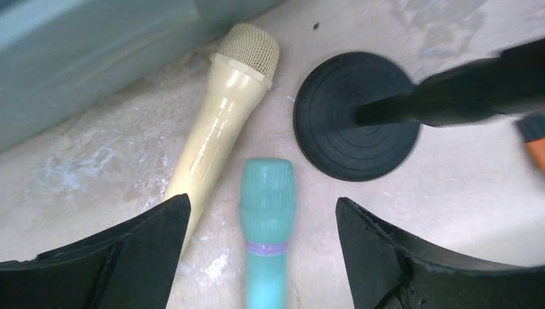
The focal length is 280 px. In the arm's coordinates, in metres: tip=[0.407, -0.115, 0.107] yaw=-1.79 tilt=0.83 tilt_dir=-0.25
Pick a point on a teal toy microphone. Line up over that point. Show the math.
Teal toy microphone: at (267, 212)
Spot straight below the gripper: (262, 188)
Gap right in the picture ≈ 0.004 m
Gap up in the picture ≈ -0.018 m
Picture right, in the arm's axes = (cos(yaw), sin(yaw)) = (cos(-1.79), sin(-1.79)) = (-0.217, -0.976)
Picture up, in the arm's axes = (-sin(yaw), cos(yaw)) = (0.976, -0.217)
Move = gap right * picture right + gap up * picture up = 0.004 * (-0.217, -0.976) + (-0.018) * (0.976, -0.217) = (-0.018, 0.000) m
Target = tip + move = (0.407, -0.115) + (-0.018, 0.000) = (0.389, -0.115) m
Length of the move = sqrt((-0.018)^2 + 0.000^2) = 0.018 m
Lined up to begin with (within 0.02 m)? 0.018 < 0.02, so yes
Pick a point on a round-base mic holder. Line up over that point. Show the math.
Round-base mic holder: at (357, 116)
Spot straight below the gripper: (262, 188)
Gap right in the picture ≈ 0.074 m
Gap up in the picture ≈ 0.057 m
Picture right, in the arm's axes = (cos(yaw), sin(yaw)) = (cos(-1.79), sin(-1.79)) = (-0.217, -0.976)
Picture up, in the arm's axes = (-sin(yaw), cos(yaw)) = (0.976, -0.217)
Move = gap right * picture right + gap up * picture up = 0.074 * (-0.217, -0.976) + 0.057 * (0.976, -0.217) = (0.040, -0.085) m
Target = tip + move = (0.407, -0.115) + (0.040, -0.085) = (0.447, -0.200) m
Length of the move = sqrt(0.040^2 + (-0.085)^2) = 0.094 m
Lined up to begin with (within 0.02 m)? 0.094 >= 0.02, so no
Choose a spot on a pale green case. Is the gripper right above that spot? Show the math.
Pale green case: at (77, 52)
Spot straight below the gripper: (262, 188)
Gap right in the picture ≈ -0.079 m
Gap up in the picture ≈ 0.068 m
Picture right, in the arm's axes = (cos(yaw), sin(yaw)) = (cos(-1.79), sin(-1.79)) = (-0.217, -0.976)
Picture up, in the arm's axes = (-sin(yaw), cos(yaw)) = (0.976, -0.217)
Move = gap right * picture right + gap up * picture up = -0.079 * (-0.217, -0.976) + 0.068 * (0.976, -0.217) = (0.084, 0.062) m
Target = tip + move = (0.407, -0.115) + (0.084, 0.062) = (0.491, -0.053) m
Length of the move = sqrt(0.084^2 + 0.062^2) = 0.104 m
Lined up (within 0.02 m)? 0.104 >= 0.02, so no
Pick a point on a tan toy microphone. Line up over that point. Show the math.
Tan toy microphone: at (222, 123)
Spot straight below the gripper: (262, 188)
Gap right in the picture ≈ -0.030 m
Gap up in the picture ≈ 0.048 m
Picture right, in the arm's axes = (cos(yaw), sin(yaw)) = (cos(-1.79), sin(-1.79)) = (-0.217, -0.976)
Picture up, in the arm's axes = (-sin(yaw), cos(yaw)) = (0.976, -0.217)
Move = gap right * picture right + gap up * picture up = -0.030 * (-0.217, -0.976) + 0.048 * (0.976, -0.217) = (0.053, 0.019) m
Target = tip + move = (0.407, -0.115) + (0.053, 0.019) = (0.460, -0.096) m
Length of the move = sqrt(0.053^2 + 0.019^2) = 0.056 m
Lined up to begin with (within 0.02 m)? 0.056 >= 0.02, so no
